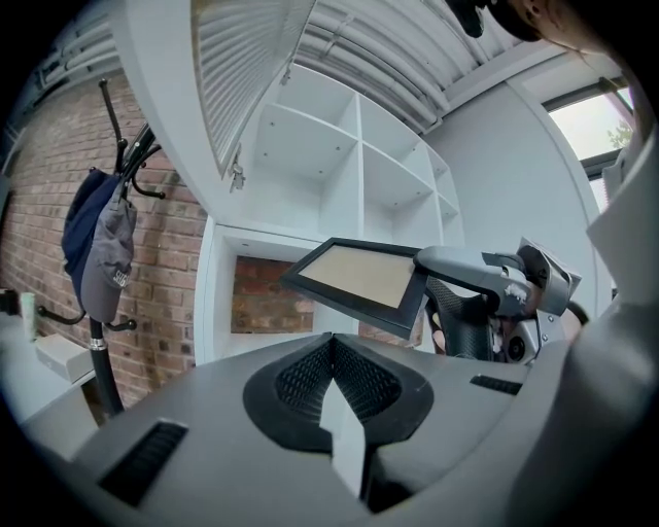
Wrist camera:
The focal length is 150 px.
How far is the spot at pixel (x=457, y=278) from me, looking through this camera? 114 mm.
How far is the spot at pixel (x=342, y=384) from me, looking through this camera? 93 mm.
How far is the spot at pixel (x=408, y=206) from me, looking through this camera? 682 mm.
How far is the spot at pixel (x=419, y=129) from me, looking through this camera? 1110 mm.
